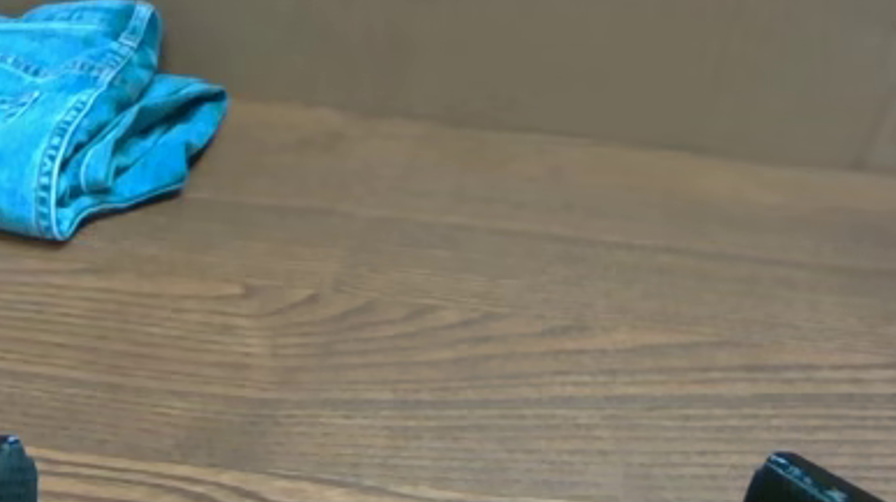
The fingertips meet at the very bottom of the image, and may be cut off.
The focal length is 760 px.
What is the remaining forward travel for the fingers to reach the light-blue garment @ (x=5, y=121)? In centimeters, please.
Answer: About 34.9 centimetres
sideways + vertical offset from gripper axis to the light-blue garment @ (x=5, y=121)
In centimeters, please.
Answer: Left: 23.1 centimetres and down: 7.3 centimetres
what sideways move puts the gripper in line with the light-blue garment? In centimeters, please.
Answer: Left: 23.1 centimetres
